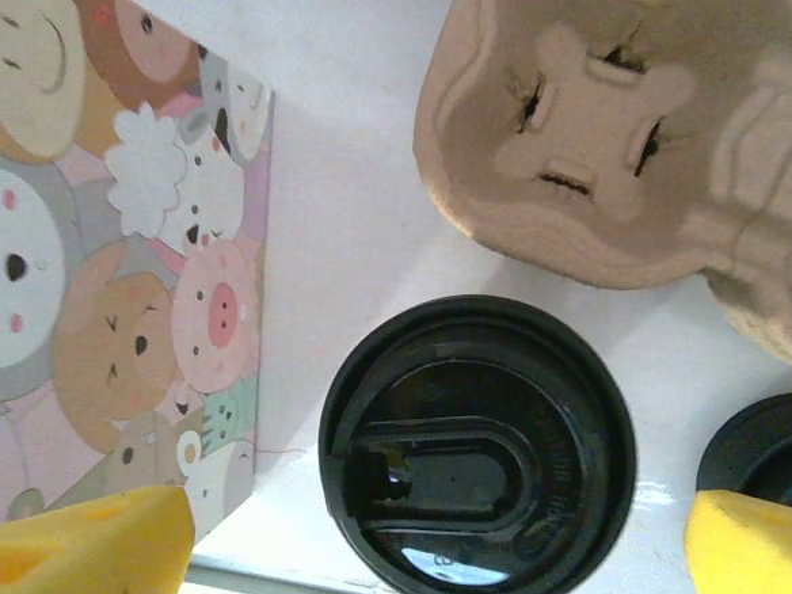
If this photo were mirrored left-to-right, would the brown pulp cup carrier then appear to the right of the round black plastic lid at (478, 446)?
=> no
On which side should I place a label so it stays clear of the brown pulp cup carrier, left or right?
=> left
